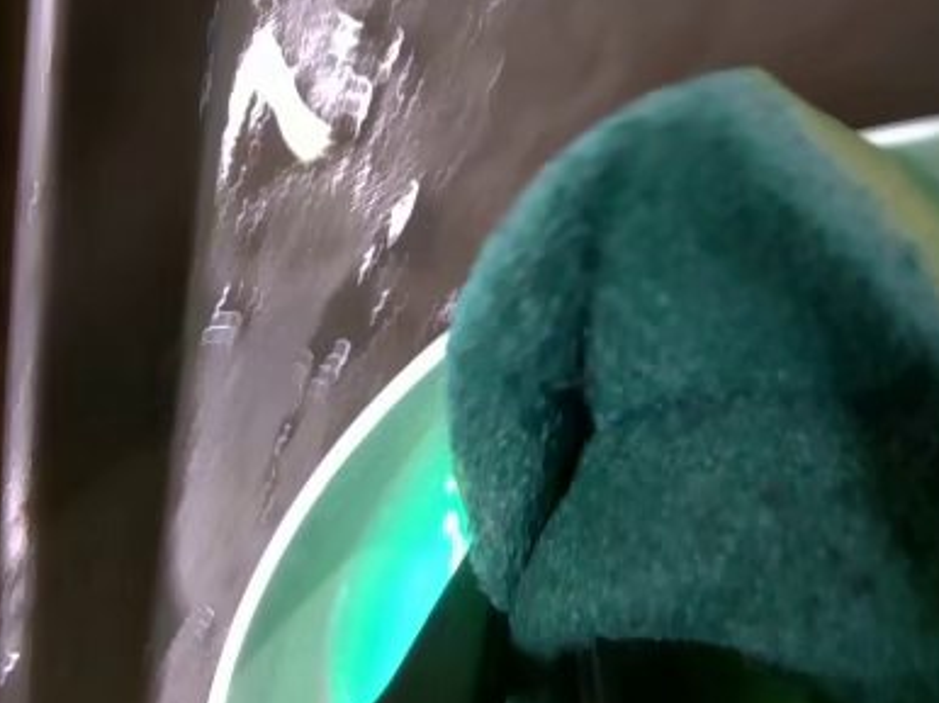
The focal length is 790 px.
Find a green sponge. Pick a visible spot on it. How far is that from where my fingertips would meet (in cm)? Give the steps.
Where the fingertips would meet: pixel (539, 579), depth ≈ 9.5 cm
Green sponge: pixel (757, 458), depth ≈ 6.9 cm
Forward = object depth − fingertip depth = 6.9 − 9.5 = -2.6 cm
Right of the fingertips ≈ 1.9 cm
Down from the fingertips ≈ -2.0 cm
Total distance = √(forward² + right² + down²) = √((-2.6)² + 1.9² + (-2.0)²) = 3.8 cm
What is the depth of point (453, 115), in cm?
9.5
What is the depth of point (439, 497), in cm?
10.0
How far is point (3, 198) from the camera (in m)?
0.104
